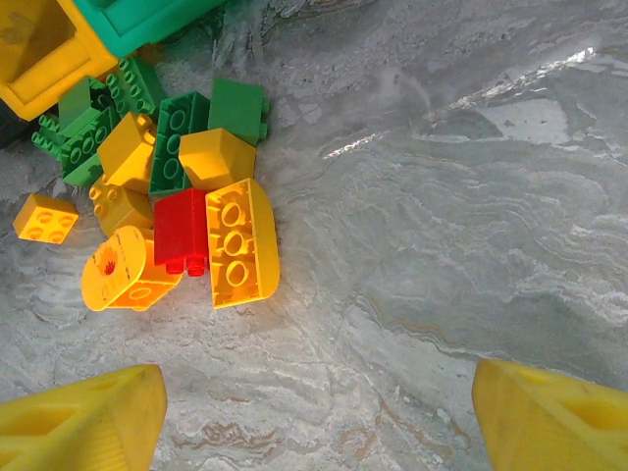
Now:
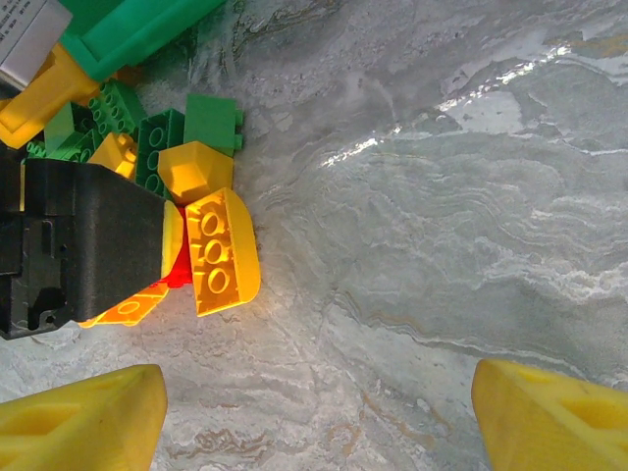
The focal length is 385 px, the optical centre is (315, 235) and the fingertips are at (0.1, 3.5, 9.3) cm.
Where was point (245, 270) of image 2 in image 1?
[266, 265]
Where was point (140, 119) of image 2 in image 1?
[161, 100]
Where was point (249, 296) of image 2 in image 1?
[269, 292]
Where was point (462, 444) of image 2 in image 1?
[482, 457]
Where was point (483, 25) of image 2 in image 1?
[532, 27]
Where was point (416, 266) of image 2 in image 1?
[444, 274]
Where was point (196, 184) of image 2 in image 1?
[218, 173]
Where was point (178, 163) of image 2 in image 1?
[200, 149]
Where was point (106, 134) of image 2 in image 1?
[124, 114]
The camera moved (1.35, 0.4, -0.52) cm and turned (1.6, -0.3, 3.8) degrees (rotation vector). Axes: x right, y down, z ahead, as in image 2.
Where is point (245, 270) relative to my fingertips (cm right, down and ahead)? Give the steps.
Same point in image 1: (266, 265)
Lens distortion: small
Corrected for the turn = (266, 265) rotated by (-1.6, 0.3, -3.8) degrees = (270, 279)
Disparity in x = 270 − 245 = 25 px
Pixels from centre = 270 − 315 = -45 px
Depth = (focal length × move right − pixels from centre × move ahead) ÷ disparity = (385 × 1.35 − (-45) × (-0.52)) ÷ 25 = (519.75 − 23.4) ÷ 25 = 496.35 ÷ 25 = 19.9 cm
Right of the camera = (x − centre x) × depth ÷ focal length = (245 − 315) × 19.9 ÷ 385 = -3.6 cm
Down from the camera = (y − centre y) × depth ÷ focal length = (270 − 235) × 19.9 ÷ 385 = 1.8 cm
From the fingertips = (right, down, depth) − fingertips = (-3.6, 1.8, 19.9) − (0.1, 3.5, 9.3) = (-3.7, -1.7, 10.6) cm
Is that point where the fingertips would close? no
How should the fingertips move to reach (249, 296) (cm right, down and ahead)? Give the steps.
Same point in image 1: (269, 292)
Lens distortion: small
Corrected for the turn = (269, 292) rotated by (-1.6, 0.3, -3.8) degrees = (275, 306)
Disparity in x = 275 − 249 = 26 px
Pixels from centre = 275 − 315 = -40 px
Depth = (focal length × move right − pixels from centre × move ahead) ÷ disparity = (385 × 1.35 − (-40) × (-0.52)) ÷ 26 = (519.75 − 20.8) ÷ 26 = 498.95 ÷ 26 = 19.2 cm
Right of the camera = (x − centre x) × depth ÷ focal length = (249 − 315) × 19.2 ÷ 385 = -3.3 cm
Down from the camera = (y − centre y) × depth ÷ focal length = (296 − 235) × 19.2 ÷ 385 = 3.0 cm
From the fingertips = (right, down, depth) − fingertips = (-3.3, 3.0, 19.2) − (0.1, 3.5, 9.3) = (-3.4, -0.5, 9.9) cm
Is that point where the fingertips would close? no
